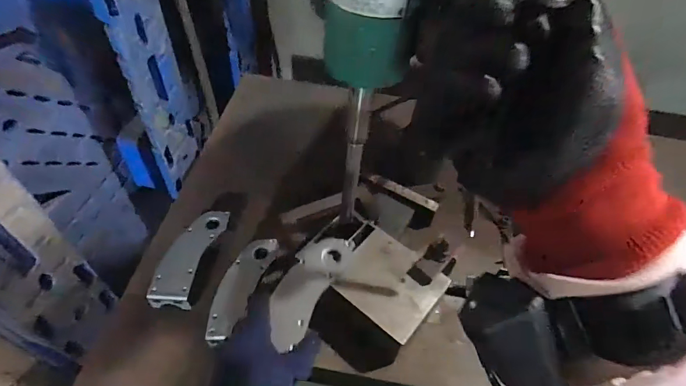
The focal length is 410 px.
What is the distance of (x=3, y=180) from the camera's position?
1.856 ft

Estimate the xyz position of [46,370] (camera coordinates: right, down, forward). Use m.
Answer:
(-0.698, 0.417, 0.955)

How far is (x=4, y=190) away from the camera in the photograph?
1.874ft

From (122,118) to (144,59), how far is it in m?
0.217

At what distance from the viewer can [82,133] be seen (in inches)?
33.12

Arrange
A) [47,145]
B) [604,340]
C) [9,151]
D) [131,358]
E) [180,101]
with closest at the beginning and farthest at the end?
[604,340], [131,358], [9,151], [47,145], [180,101]

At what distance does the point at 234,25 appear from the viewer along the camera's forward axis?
114.3 centimetres

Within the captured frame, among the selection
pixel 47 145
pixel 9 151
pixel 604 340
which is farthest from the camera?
pixel 47 145

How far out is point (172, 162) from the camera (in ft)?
3.196

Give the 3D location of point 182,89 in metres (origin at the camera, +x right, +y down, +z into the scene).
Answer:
(-0.372, -0.240, 0.942)

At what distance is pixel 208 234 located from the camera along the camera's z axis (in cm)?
68.4

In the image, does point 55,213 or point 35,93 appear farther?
point 55,213

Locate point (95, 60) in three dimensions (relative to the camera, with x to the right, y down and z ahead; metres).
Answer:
(-0.505, -0.269, 0.827)

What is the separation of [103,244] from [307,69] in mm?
730

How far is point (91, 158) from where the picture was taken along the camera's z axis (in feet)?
2.881

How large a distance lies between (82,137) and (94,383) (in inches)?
20.30

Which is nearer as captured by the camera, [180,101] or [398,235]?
[398,235]

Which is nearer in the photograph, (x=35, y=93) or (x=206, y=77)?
(x=35, y=93)

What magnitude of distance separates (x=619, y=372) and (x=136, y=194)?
3.567 ft

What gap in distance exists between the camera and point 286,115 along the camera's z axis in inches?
37.76

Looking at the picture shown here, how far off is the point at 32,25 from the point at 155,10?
0.665 feet

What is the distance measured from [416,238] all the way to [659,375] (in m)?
0.500

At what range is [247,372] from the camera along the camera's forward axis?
16.44 inches
